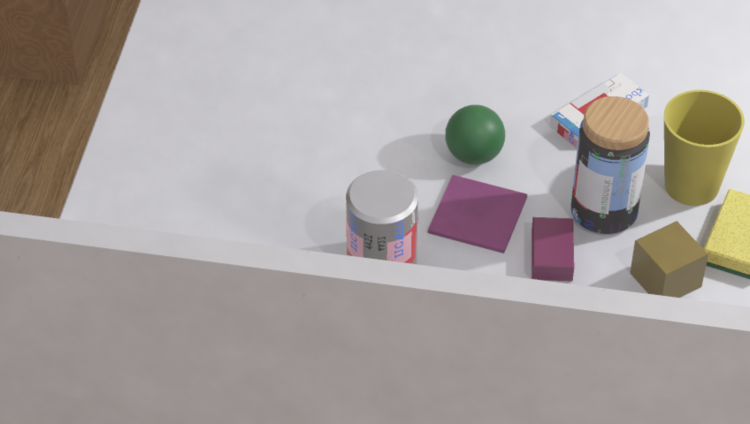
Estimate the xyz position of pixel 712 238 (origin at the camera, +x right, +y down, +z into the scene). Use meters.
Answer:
(0.357, 0.029, 2.026)

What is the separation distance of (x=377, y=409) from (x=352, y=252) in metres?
0.65

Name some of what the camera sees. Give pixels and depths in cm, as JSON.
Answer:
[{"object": "can", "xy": [382, 217], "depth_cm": 193.2}, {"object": "ball", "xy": [475, 134], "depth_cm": 208.2}]

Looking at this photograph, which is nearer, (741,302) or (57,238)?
(57,238)

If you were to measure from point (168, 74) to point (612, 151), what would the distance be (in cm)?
55.9

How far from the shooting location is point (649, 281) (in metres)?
1.99

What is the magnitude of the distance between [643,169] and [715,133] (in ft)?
0.41

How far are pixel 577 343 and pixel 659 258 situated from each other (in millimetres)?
734

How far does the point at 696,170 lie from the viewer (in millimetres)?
2037

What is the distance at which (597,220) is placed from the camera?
6.697ft

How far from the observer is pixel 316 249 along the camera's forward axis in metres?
2.05

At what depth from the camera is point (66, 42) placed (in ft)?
11.06

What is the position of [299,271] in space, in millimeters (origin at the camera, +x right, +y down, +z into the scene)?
(-49, 39, 1249)

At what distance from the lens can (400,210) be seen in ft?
6.36

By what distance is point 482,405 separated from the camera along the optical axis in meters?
1.32

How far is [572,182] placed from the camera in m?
2.11

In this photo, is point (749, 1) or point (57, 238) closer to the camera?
point (57, 238)

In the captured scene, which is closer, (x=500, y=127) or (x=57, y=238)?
(x=57, y=238)
